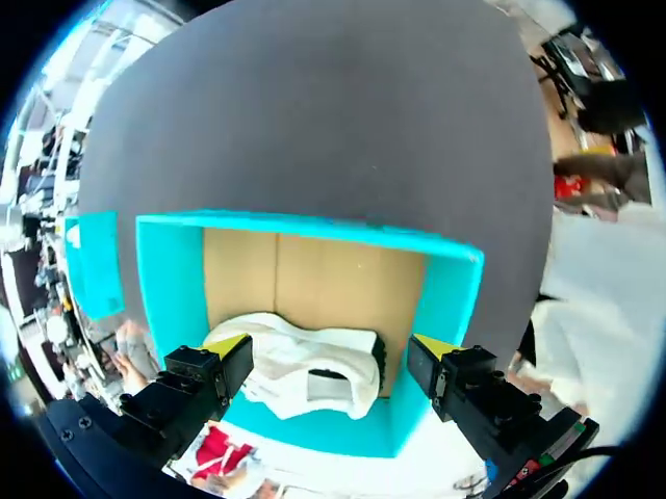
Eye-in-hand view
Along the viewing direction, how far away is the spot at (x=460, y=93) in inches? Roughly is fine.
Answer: 9 inches.
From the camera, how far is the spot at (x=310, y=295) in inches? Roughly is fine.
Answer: 12 inches.
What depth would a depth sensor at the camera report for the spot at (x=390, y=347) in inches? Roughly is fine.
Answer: 12 inches.
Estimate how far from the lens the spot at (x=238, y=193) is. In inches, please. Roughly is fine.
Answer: 12 inches.
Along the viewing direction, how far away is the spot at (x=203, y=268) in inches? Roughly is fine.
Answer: 14 inches.
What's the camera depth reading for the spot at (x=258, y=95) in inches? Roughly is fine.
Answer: 11 inches.
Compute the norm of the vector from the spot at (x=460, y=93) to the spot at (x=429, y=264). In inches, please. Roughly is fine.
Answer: 11 inches.
